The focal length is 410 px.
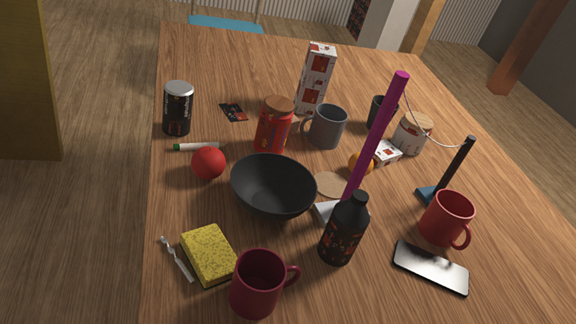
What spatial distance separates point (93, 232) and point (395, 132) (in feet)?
4.147

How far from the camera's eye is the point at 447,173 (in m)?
0.954

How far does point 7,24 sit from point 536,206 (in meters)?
1.824

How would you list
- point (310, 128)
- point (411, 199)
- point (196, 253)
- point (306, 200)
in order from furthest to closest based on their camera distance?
point (310, 128), point (411, 199), point (306, 200), point (196, 253)

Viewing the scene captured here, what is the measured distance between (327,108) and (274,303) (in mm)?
575

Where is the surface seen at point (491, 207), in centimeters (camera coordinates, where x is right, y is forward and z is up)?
(51.0, 103.8, -11.5)

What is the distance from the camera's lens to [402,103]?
1.369 metres

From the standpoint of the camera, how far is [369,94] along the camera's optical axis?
136.6 centimetres

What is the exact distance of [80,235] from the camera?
1649 millimetres

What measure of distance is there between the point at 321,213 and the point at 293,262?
0.137 m

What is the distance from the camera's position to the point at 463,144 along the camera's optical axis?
2.973 ft

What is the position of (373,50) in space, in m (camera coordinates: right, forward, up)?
(0.348, 1.675, 0.453)

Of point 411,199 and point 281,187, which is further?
point 411,199

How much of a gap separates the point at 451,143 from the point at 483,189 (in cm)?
19.7

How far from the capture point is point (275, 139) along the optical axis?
0.954 meters

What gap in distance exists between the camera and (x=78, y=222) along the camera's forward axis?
5.549ft

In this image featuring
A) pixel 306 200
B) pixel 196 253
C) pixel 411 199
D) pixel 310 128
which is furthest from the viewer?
pixel 310 128

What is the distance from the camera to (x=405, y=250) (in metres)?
0.846

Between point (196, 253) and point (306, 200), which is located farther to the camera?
point (306, 200)

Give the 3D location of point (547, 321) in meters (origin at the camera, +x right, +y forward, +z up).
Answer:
(0.500, 0.799, -0.308)

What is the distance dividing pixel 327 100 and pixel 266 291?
772 millimetres

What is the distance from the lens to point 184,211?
802 mm
